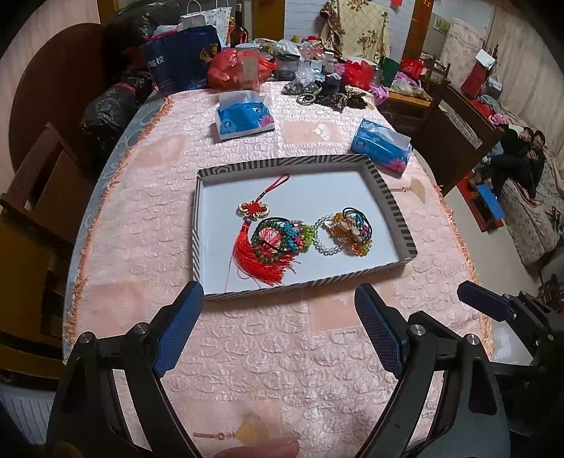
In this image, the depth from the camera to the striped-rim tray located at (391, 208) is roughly 343 millimeters.
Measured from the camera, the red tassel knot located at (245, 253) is 318 millimeters away.
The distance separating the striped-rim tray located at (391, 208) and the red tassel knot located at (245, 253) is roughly 258 millimeters.
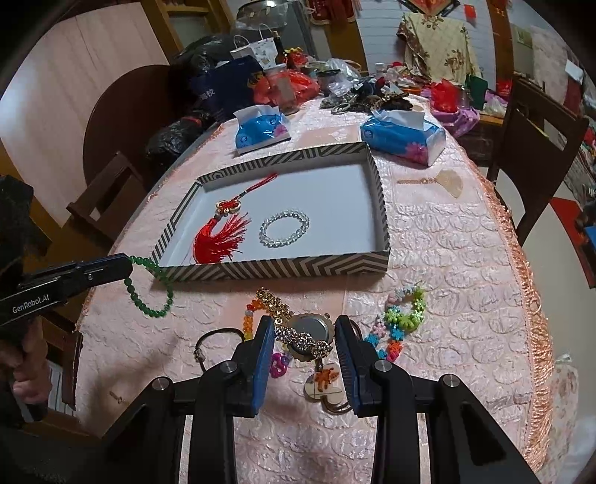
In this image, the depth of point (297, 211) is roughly 311 millimeters.
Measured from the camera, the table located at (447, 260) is 209 millimeters away.
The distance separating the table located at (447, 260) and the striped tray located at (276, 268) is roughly 185 millimeters.
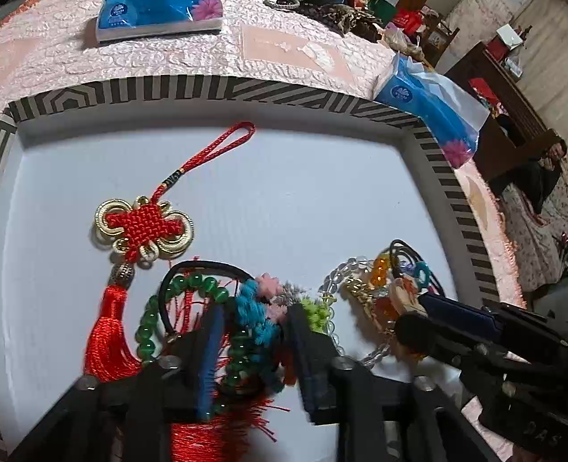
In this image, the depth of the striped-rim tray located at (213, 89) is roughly 152 millimeters.
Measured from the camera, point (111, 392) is 56 millimeters away.
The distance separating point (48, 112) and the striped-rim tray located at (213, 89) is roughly 108 millimeters.
